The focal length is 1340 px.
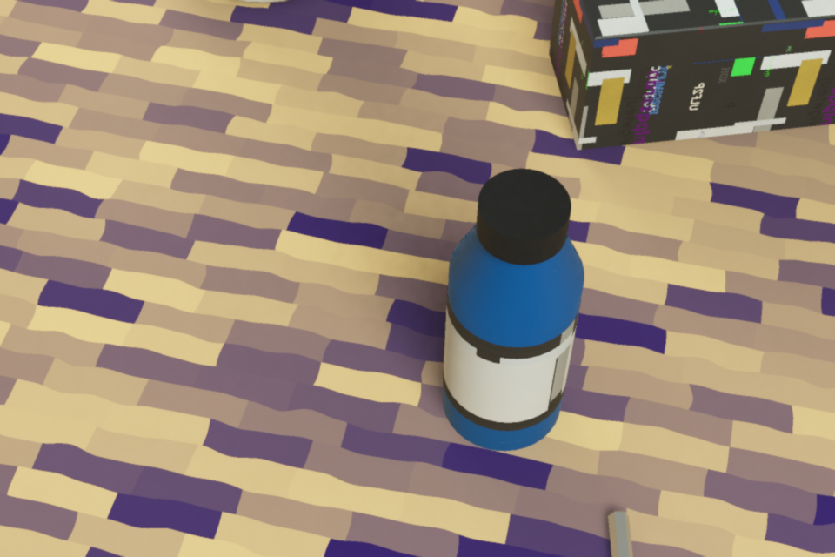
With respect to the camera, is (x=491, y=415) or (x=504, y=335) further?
(x=491, y=415)

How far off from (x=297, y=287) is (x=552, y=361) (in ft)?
0.433

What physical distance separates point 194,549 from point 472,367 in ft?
0.395

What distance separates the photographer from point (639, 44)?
21.84 inches

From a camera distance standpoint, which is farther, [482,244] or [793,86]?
[793,86]

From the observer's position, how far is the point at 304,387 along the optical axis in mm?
525

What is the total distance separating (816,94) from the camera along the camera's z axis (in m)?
0.595

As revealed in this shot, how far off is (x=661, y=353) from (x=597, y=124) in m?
0.113

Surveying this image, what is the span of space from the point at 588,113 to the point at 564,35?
4.2 centimetres

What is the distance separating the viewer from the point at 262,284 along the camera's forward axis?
0.555 m

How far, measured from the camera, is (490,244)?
0.429 m

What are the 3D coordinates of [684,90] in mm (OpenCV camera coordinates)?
(116, -82, 581)

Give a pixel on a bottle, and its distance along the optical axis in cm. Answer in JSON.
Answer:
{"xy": [511, 313], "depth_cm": 44.1}

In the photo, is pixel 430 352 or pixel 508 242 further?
pixel 430 352

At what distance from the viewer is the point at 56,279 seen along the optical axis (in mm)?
555

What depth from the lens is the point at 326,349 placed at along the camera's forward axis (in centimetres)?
53.6

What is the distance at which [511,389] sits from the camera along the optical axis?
1.555 feet

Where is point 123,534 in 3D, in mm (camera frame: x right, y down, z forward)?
(-107, 93, 486)
